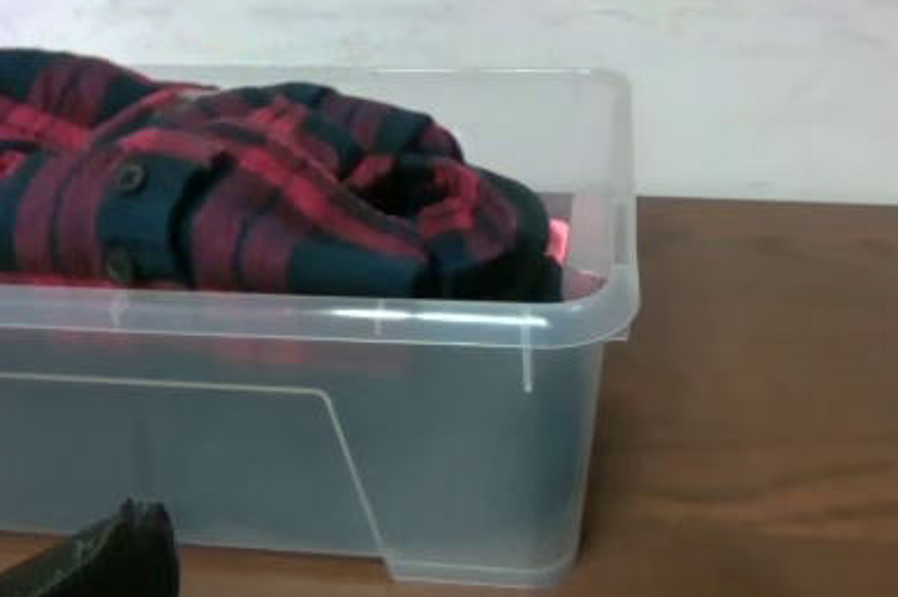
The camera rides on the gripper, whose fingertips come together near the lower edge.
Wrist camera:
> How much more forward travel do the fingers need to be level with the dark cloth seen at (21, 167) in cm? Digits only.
15.0
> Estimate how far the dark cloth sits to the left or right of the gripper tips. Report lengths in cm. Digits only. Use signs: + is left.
16.1
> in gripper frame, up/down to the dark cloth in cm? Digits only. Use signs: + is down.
-1.2
